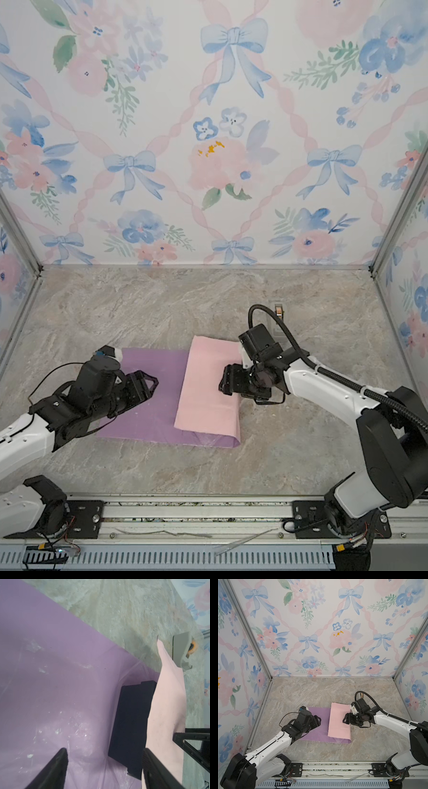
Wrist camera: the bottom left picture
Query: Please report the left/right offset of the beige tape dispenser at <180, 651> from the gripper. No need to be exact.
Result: 248 mm right
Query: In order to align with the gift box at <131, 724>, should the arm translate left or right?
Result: Right
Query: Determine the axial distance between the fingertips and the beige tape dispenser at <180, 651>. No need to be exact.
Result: 325 mm
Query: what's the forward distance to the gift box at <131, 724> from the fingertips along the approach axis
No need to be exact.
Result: 85 mm
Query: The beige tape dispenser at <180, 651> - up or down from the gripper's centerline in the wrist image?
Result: Up
